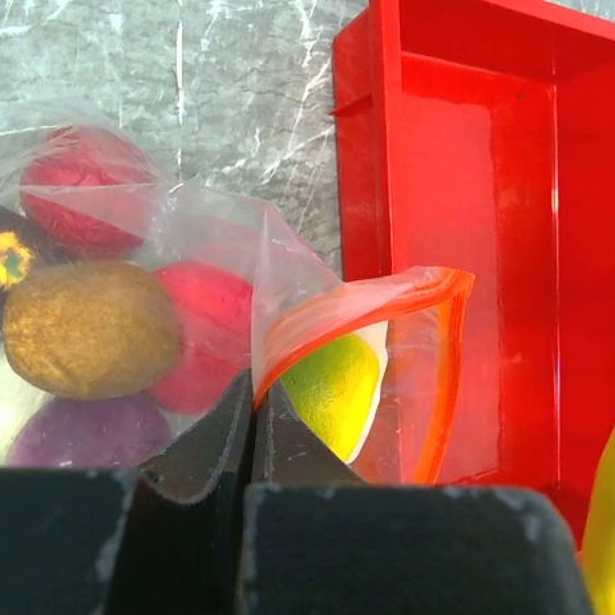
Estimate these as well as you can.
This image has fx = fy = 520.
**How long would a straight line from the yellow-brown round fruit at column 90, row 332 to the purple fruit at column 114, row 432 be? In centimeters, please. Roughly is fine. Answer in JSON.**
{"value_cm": 5}

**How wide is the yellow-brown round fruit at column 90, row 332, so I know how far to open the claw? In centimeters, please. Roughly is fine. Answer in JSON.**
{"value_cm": 8}

